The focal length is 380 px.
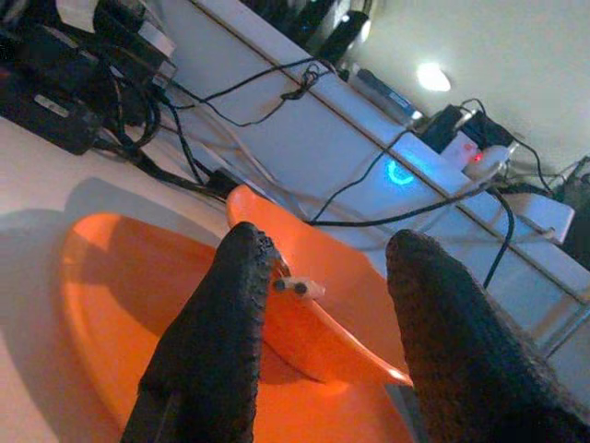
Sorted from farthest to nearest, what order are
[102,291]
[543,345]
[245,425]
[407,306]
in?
[543,345] → [102,291] → [407,306] → [245,425]

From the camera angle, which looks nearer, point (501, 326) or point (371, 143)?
point (501, 326)

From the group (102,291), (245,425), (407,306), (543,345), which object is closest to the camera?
(245,425)

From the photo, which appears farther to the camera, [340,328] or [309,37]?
[309,37]

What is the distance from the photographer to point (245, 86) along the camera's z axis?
1.805ft

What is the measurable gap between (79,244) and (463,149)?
56.0cm

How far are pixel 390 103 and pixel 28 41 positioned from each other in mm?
394

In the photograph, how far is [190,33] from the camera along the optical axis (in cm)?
55.4

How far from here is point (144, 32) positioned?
47.9cm

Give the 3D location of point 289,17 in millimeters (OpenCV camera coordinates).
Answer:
(-11, -326, 590)

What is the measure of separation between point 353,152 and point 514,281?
1.004 ft

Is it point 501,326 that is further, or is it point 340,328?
point 340,328

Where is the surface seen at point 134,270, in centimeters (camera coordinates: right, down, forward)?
(-8.6, 2.5, 19.6)

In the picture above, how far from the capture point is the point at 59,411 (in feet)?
0.390

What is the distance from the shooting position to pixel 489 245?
54.7 cm

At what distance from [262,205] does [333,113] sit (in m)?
0.292

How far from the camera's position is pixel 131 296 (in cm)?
17.8

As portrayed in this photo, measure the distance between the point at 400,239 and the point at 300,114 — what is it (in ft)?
1.573

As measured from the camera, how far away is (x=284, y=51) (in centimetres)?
53.0

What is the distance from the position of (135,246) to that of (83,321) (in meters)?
0.073

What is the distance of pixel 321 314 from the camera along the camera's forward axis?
0.167 metres

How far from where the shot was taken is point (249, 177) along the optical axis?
0.561 meters

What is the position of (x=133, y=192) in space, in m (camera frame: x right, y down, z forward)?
(-0.145, -0.027, 0.329)
